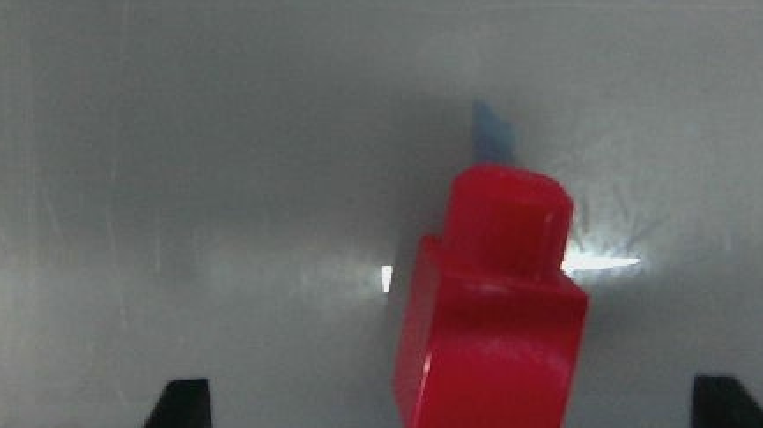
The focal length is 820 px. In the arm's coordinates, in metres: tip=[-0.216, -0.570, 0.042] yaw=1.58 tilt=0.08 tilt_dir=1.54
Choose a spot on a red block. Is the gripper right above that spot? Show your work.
Red block: at (488, 332)
Spot straight below the gripper: (450, 377)
Gap right in the picture: about 0.008 m
Gap up in the picture: about 0.009 m
Picture right, in the arm's axes = (cos(yaw), sin(yaw)) = (cos(1.58), sin(1.58)) = (-0.009, 1.000)
Picture up, in the arm's axes = (-sin(yaw), cos(yaw)) = (-1.000, -0.009)
Move = gap right * picture right + gap up * picture up = 0.008 * (-0.009, 1.000) + 0.009 * (-1.000, -0.009) = (-0.009, 0.008) m
Goal = tip + move = (-0.216, -0.570) + (-0.009, 0.008) = (-0.225, -0.562) m
Length of the move = sqrt((-0.009)^2 + 0.008^2) = 0.012 m
Lined up (within 0.02 m)? 0.012 < 0.02, so yes
